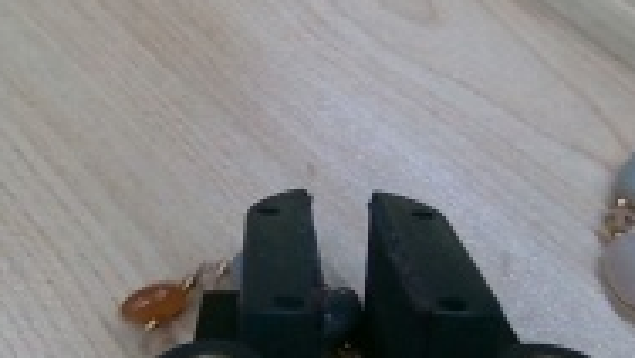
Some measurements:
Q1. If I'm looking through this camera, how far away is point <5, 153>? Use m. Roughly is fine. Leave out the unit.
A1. 0.13

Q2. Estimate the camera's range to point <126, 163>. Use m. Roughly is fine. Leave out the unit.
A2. 0.12

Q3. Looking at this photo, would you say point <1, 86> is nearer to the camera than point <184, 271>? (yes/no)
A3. No

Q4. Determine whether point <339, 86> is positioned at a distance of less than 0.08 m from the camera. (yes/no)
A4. No

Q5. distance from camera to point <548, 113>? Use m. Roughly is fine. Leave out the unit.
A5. 0.13

